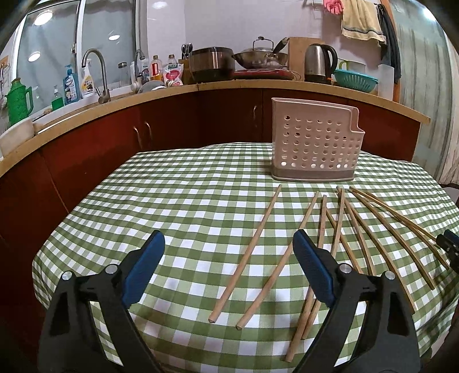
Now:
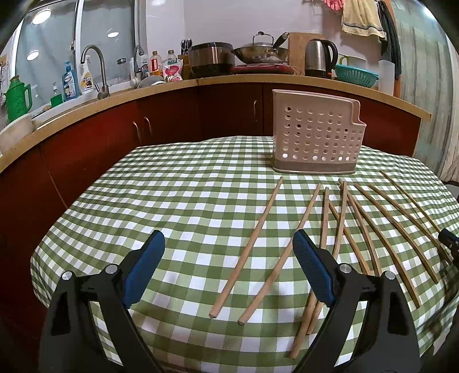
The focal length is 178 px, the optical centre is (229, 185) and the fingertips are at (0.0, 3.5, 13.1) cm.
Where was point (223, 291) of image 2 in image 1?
[222, 297]
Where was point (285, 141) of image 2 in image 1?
[284, 149]
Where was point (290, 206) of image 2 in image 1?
[288, 214]
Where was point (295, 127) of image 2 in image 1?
[293, 136]
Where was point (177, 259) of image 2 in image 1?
[177, 266]
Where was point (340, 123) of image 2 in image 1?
[338, 131]
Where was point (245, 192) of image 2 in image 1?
[244, 200]
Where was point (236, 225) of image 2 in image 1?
[235, 233]
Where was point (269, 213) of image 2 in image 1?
[267, 221]
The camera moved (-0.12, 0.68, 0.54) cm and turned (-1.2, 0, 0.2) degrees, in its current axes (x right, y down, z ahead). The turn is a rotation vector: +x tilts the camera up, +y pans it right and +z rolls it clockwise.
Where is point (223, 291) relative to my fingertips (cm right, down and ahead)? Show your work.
Match in image 1: (222, 297)
Lens distortion: too large to triangulate
Depth ≈ 14.6 cm
Right of the camera ≈ -0.6 cm
Down from the camera ≈ 10.0 cm
Offset = (right, down, depth) − fingertips = (-0.6, 10.0, 14.6) − (0.0, 3.5, 13.1) = (-0.6, 6.5, 1.5) cm
Between the fingers? no
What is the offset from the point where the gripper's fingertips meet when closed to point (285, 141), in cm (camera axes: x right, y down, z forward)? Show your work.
Match in image 1: (284, 149)
Lens distortion: small
With the camera's turn undone = (284, 149) rotated by (1.2, 0, -0.2) degrees = (284, 145)
Disparity in y = 145 − 141 = 4 px, too small to triangulate
Depth ≈ 29.0 cm
Right of the camera ≈ 9.7 cm
Down from the camera ≈ -7.7 cm
Offset = (right, down, depth) − fingertips = (9.7, -7.7, 29.0) − (0.0, 3.5, 13.1) = (9.7, -11.2, 15.9) cm
Between the fingers? no
